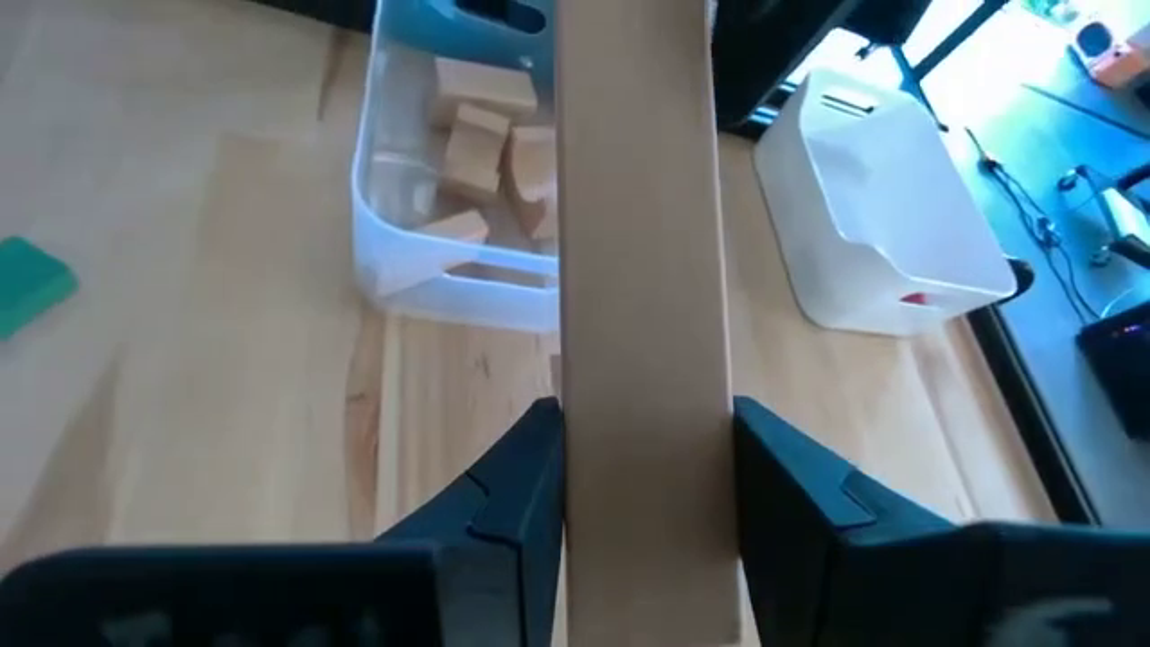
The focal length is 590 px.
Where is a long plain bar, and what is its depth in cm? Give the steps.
Pixel: (642, 270)
Edge pixels: (561, 326), (726, 321)
Size in the image = sqrt((726 - 561)^2 + (326 - 321)^2) = 165 px
Physical size: about 2.8 cm
Depth = focal length * physical size / size in the image = 590 * 2.8 / 165 = 10.0 cm
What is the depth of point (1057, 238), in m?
2.762
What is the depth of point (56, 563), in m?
0.035
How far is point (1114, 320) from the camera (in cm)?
239.0
